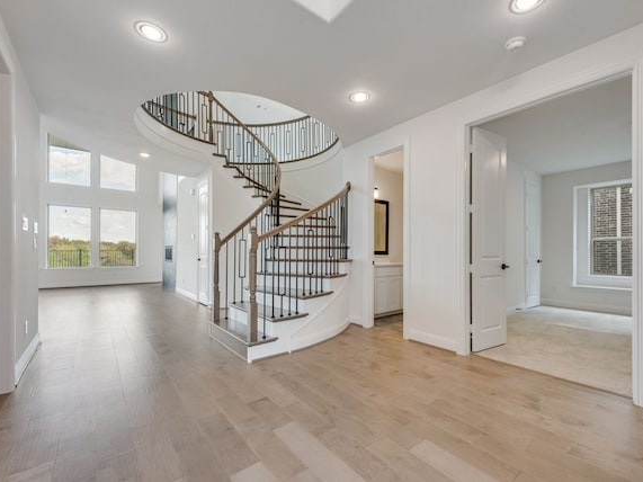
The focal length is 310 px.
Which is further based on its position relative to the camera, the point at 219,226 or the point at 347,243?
the point at 219,226

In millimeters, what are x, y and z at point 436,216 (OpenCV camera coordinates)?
(1271, -268, 3381)

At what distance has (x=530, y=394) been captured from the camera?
7.40ft

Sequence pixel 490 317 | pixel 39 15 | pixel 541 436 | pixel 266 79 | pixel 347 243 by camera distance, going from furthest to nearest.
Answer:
pixel 347 243 > pixel 490 317 > pixel 266 79 > pixel 39 15 > pixel 541 436

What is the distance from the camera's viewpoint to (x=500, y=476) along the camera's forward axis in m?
1.43

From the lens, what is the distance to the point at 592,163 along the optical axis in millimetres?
5371

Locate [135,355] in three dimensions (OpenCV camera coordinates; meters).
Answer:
(-1.87, 1.15, 3.14)

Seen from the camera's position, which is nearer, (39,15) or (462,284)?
(39,15)

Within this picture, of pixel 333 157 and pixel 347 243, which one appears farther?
pixel 333 157

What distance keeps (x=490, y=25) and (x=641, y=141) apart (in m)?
1.29

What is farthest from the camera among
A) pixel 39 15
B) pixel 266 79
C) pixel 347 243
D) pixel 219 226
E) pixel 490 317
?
pixel 219 226

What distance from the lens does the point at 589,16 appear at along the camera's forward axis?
1.99m

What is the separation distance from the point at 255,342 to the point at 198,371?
21.0 inches

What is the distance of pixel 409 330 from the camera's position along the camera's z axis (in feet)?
11.9

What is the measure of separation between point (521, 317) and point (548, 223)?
2.32 metres

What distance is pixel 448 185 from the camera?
10.7ft

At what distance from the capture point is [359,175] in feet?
14.2

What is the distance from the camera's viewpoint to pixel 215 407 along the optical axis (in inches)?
83.2

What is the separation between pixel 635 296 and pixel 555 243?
4.68 meters

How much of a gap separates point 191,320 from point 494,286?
4.18m

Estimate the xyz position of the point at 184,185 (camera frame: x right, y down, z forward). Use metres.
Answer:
(-3.43, -1.40, 7.78)

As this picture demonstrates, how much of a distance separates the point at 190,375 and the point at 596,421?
292 centimetres

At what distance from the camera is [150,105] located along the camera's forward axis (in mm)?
4528
